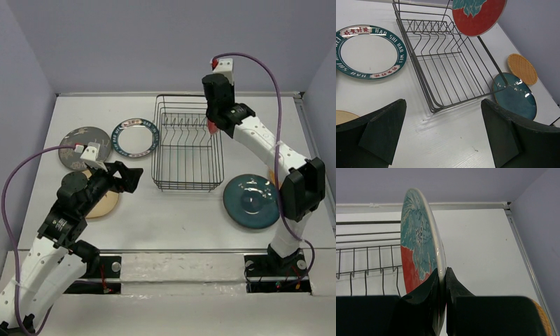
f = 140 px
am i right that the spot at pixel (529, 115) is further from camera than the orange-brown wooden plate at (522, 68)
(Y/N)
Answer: N.
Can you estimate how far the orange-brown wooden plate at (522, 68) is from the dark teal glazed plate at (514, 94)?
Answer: Approximately 190 mm.
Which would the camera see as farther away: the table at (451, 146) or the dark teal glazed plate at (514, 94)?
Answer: The dark teal glazed plate, I'd say.
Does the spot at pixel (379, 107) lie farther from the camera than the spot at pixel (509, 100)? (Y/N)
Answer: N.
